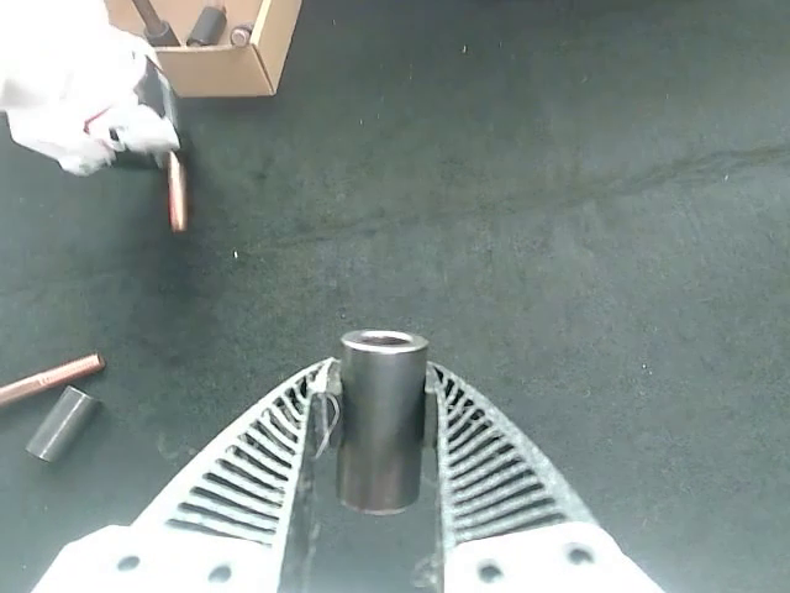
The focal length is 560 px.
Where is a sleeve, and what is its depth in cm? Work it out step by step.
Position in the image: (380, 433)
Endpoints: (342, 421), (423, 423)
Apparent size = sqrt((423 - 342)^2 + (423 - 421)^2) = 81 px
Physical size: about 1.9 cm
Depth = focal length * physical size / apparent size = 560 * 1.9 / 81 = 13.1 cm
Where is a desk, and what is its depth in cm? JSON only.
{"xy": [593, 222], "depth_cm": 29.8}
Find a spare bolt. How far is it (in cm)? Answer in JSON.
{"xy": [49, 377], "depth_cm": 28.1}
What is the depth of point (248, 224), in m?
0.325
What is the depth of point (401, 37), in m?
0.386
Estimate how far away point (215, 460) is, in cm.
9.7
